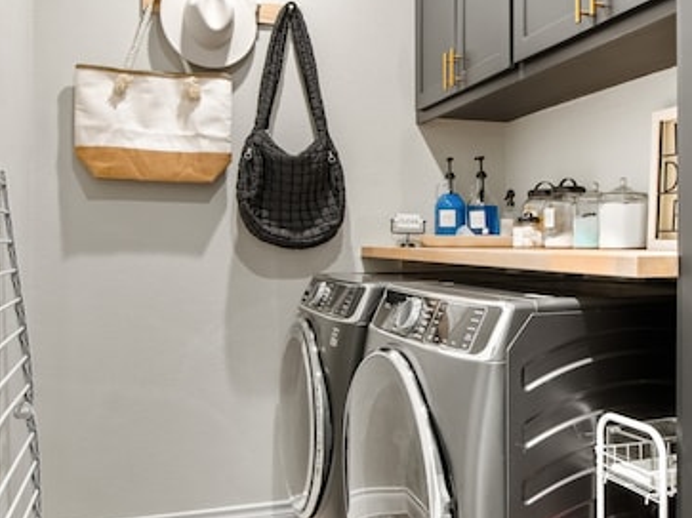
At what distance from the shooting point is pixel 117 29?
114 inches

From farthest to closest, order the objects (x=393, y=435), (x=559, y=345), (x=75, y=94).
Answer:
(x=75, y=94)
(x=393, y=435)
(x=559, y=345)

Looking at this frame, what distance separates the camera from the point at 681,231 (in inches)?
53.5

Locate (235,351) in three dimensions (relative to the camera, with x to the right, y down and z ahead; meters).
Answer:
(-0.40, 0.34, 3.03)

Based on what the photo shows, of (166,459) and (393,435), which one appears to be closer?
(393,435)

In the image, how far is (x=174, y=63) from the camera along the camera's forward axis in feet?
9.61

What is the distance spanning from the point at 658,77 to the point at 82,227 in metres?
1.98

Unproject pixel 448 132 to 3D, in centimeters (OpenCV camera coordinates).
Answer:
(42, -52, 319)

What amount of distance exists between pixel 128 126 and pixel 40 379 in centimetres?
92

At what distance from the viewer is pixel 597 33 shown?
1.85m

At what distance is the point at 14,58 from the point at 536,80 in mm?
1504

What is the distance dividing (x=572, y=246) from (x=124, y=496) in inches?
72.5

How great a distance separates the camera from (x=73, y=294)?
2.89m

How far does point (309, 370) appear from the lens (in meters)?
2.47

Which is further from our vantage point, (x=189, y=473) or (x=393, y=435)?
(x=189, y=473)

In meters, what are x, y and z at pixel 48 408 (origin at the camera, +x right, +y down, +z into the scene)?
(-1.01, 0.51, 2.89)

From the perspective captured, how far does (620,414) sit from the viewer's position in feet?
5.32

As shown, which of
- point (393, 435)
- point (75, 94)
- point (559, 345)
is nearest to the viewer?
point (559, 345)

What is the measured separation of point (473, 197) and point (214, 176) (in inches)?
40.2

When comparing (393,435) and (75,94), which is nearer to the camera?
(393,435)

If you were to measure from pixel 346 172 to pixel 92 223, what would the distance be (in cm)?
93

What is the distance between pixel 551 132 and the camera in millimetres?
2827

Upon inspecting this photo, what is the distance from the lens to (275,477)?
10.1 ft
